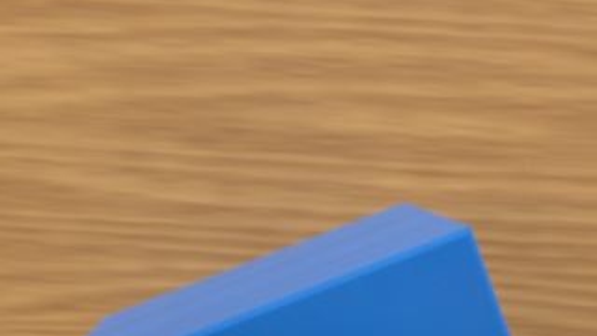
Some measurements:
### Give the depth of point <191, 105> relative to the camera. In metres, please. Digits only.
0.199

### What's the z-distance of point <122, 267> from the camera in metres? Digits only.
0.199

### Depth ordering question: point <204, 198> in front of point <461, 245> relative to the camera?
nope

### How far is point <230, 79> from me, looking through this camera in metres? Digits only.
0.199

### From where this photo was taken, how far away is point <172, 165> in metres? Digits only.
0.199

### How far is point <349, 167> from me, looking through this camera in metres? Digits only.
0.201

